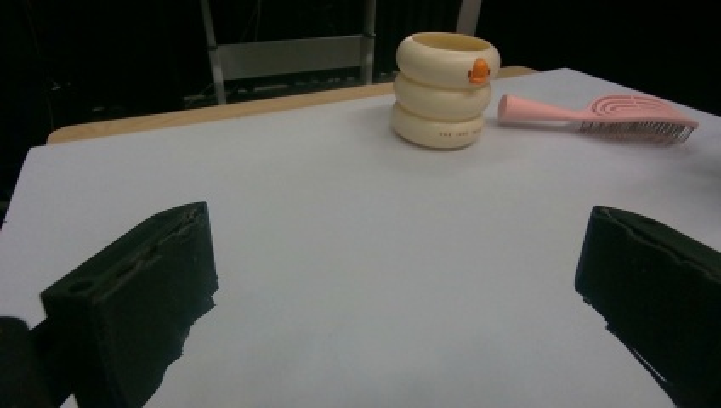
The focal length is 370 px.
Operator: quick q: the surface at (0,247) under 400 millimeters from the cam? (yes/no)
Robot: Yes
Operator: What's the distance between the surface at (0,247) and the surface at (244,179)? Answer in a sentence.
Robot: My estimate is 168 millimeters.
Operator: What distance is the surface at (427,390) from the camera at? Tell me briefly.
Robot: About 182 millimeters from the camera.
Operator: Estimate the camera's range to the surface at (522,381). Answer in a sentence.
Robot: The depth is 188 millimeters.
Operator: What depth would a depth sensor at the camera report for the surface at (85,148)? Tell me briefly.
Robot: Roughly 359 millimeters.
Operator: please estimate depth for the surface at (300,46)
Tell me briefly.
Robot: Around 1704 millimeters.
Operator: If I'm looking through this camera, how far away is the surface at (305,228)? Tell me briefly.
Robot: Close to 278 millimeters.
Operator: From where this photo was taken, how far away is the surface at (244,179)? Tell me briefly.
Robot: 328 millimeters, roughly.
